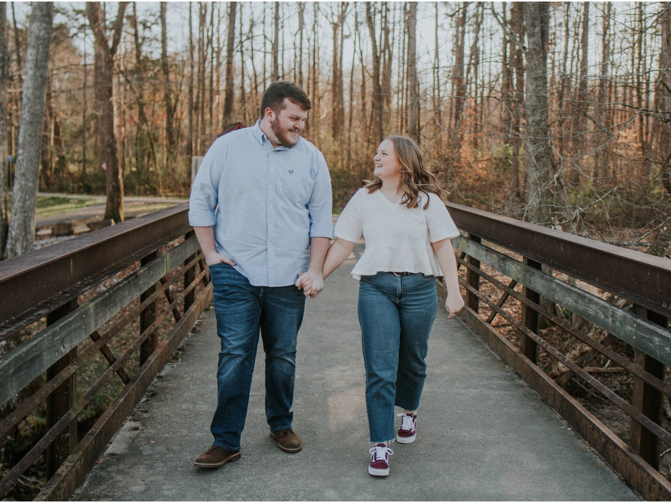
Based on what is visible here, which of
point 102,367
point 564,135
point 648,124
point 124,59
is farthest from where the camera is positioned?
point 124,59

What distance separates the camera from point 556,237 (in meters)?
4.21

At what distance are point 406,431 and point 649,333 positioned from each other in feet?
4.68

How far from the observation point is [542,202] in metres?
8.89

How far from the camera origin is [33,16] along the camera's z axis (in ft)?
38.1

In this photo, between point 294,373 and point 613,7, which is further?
point 613,7

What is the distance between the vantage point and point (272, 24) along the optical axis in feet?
109

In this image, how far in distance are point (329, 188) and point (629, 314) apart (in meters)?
1.69

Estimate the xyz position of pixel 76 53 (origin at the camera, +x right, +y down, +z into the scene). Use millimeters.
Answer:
(-14898, -11420, 36863)

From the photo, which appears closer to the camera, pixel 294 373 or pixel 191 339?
pixel 294 373

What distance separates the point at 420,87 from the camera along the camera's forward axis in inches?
1087

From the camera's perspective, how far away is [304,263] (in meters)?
3.46

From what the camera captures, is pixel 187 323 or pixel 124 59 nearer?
pixel 187 323

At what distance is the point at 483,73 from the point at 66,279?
26.2 m

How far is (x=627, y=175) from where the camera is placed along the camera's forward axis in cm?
1507

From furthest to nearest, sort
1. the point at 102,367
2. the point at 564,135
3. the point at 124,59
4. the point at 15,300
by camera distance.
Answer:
the point at 124,59
the point at 564,135
the point at 102,367
the point at 15,300

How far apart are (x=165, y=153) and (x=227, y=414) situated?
27.4 m

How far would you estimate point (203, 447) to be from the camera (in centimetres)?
361

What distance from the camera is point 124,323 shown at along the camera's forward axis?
3.99 metres

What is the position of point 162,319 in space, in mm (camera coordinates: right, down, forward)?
(-1379, 538, 5094)

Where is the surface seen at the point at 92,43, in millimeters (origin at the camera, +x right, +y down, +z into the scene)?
(-9447, -8090, 24891)

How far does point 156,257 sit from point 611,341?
6.27 meters

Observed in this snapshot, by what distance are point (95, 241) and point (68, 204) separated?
76.3ft
